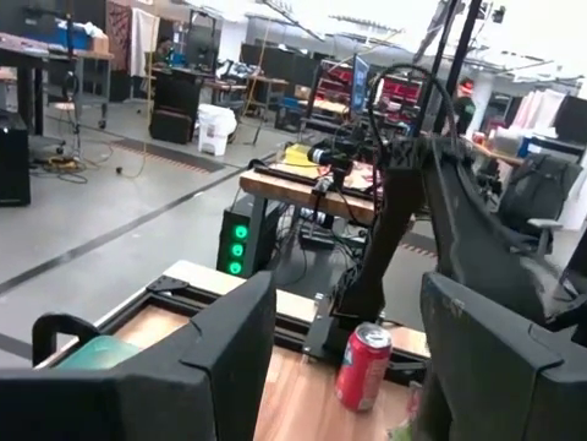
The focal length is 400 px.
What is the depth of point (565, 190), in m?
3.104
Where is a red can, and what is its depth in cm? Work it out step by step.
Position in the image: (369, 347)
Opposite edges: (351, 409), (376, 325)
Span in pixels = sqrt((376 - 351)**2 + (409 - 325)**2) = 88 px
Actual span ~ 13.4 cm
Depth = focal length * actual span / span in pixels = 400 * 13.4 / 88 = 60.9 cm
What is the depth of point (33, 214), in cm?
285.8
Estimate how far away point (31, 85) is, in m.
3.656
